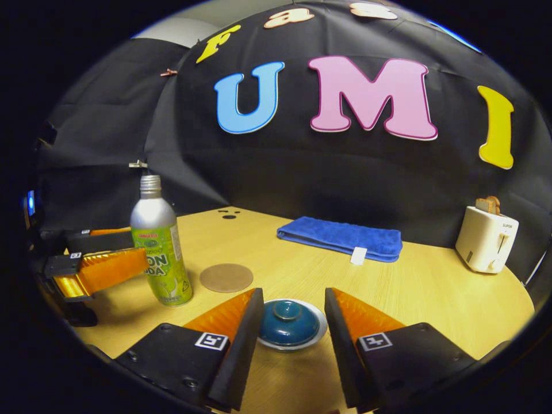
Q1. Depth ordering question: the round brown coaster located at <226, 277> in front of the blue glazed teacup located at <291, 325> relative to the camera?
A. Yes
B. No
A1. B

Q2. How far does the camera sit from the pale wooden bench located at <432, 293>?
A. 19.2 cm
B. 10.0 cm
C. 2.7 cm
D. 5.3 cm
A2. A

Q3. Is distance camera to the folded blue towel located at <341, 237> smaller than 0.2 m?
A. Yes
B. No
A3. B

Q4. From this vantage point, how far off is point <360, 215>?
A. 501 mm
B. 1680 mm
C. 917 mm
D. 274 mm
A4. A

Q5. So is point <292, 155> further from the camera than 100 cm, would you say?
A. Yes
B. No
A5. B

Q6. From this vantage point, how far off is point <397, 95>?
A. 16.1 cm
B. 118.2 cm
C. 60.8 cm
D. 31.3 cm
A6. D

